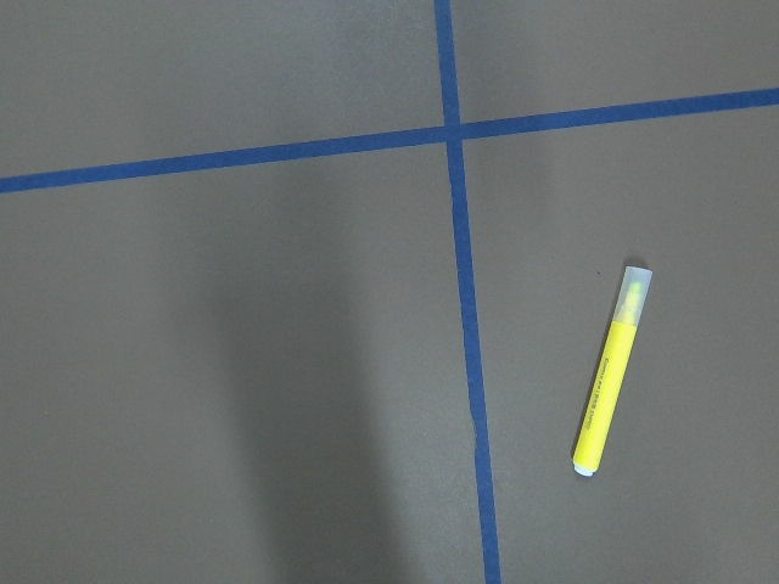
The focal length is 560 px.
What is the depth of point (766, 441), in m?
0.354
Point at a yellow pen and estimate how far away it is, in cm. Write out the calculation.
Position in the image: (612, 371)
Edge pixels: (581, 475), (640, 268)
Size in the image = √((640 - 581)² + (475 - 268)²) = 215 px
Real size ≈ 13.4 cm
Distance = focal length · real size / size in the image = 560 · 13.4 / 215 = 34.9 cm
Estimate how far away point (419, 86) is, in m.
0.355
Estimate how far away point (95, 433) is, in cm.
38.1
